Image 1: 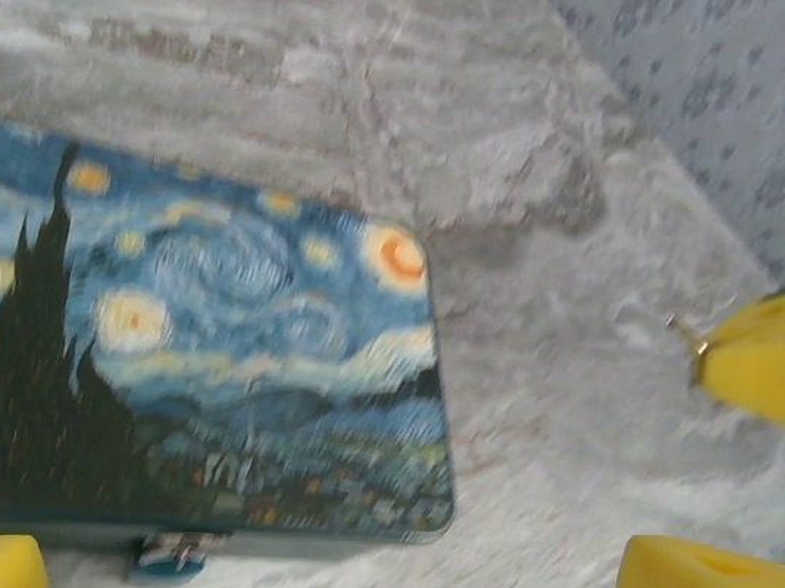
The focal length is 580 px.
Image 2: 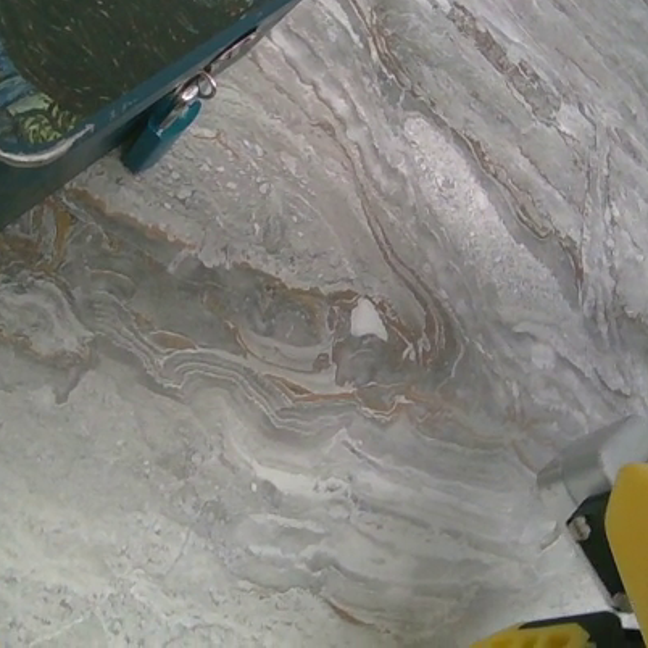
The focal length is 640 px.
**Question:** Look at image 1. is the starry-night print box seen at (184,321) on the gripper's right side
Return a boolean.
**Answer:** false

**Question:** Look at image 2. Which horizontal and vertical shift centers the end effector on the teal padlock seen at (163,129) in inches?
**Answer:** 1.6 inches left and 0.9 inches up

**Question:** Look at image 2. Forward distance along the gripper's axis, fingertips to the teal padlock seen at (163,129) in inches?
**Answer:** approx. 5.3 inches

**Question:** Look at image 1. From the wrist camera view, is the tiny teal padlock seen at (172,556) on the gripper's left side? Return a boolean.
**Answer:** true

